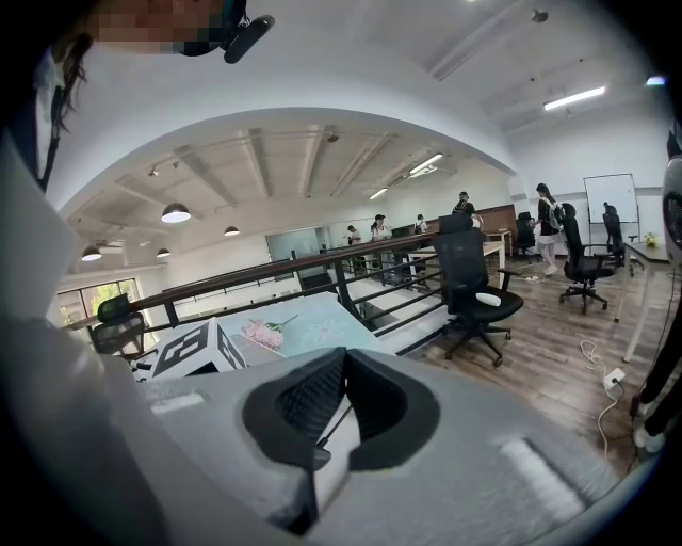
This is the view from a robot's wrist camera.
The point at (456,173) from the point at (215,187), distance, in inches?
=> 287.3
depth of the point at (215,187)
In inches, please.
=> 143.6
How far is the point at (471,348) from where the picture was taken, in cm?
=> 110.6
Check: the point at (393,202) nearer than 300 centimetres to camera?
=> No
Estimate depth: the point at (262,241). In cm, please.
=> 536.1
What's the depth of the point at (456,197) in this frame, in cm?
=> 427.5
